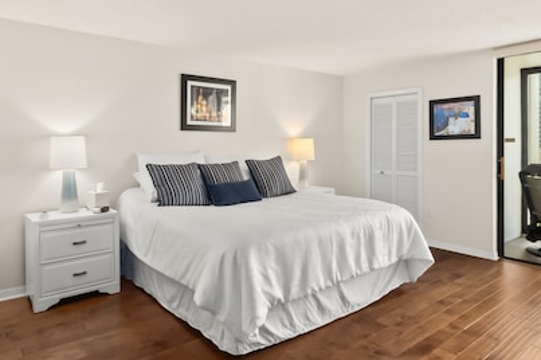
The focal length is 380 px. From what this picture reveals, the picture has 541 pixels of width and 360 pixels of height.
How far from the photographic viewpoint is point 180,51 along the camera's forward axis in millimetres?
4128

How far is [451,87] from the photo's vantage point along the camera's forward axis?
4.53 meters

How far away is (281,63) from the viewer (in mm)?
4921

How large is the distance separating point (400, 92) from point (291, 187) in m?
2.10

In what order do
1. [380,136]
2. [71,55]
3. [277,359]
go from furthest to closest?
[380,136]
[71,55]
[277,359]

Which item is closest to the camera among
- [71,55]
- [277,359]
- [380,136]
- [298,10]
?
[277,359]

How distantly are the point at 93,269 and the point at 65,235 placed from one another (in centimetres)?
37

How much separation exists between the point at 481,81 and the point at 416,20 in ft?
5.19

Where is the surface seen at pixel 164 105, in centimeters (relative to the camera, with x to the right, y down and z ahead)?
(-114, -81, 405)

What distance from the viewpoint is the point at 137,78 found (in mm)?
3853

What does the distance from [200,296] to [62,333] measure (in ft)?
3.63

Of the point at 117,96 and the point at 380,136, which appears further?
the point at 380,136

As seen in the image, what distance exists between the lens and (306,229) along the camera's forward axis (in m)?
2.64

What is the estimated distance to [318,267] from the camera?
261 centimetres

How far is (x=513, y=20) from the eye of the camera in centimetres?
319

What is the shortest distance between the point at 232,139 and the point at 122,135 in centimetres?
132

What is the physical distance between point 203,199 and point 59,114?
4.97ft

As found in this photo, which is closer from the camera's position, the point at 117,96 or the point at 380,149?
the point at 117,96

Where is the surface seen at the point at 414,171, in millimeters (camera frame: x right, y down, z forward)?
(1890, -127, 5002)

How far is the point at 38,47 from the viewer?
3.27 metres

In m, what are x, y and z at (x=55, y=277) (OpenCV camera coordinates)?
(-1.68, 0.75, 3.03)

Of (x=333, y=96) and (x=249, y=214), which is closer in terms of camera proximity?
(x=249, y=214)

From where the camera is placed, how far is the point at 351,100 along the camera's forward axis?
5723 mm
